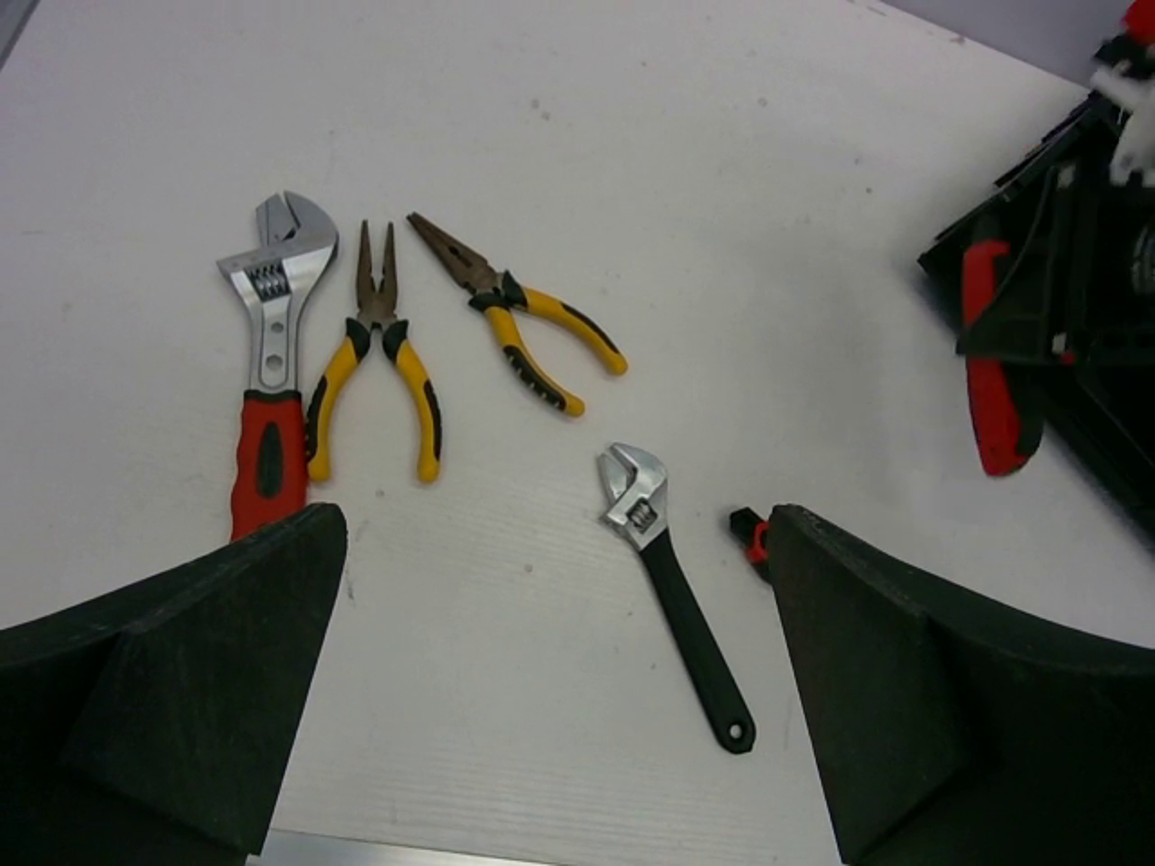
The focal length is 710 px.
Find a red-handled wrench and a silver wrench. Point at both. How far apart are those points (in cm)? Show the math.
Red-handled wrench: at (275, 278), depth ≈ 39.4 cm
Silver wrench: at (636, 477), depth ≈ 41.8 cm
Difference across the image ≈ 23.3 cm
Depth difference = 41.8 - 39.4 = 2.4 cm
Total distance = √(difference across the image² + depth difference²) = √(23.3² + 2.4²) = 23.4 cm
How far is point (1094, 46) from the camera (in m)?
0.622
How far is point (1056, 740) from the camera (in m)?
0.060
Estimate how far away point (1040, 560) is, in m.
0.493
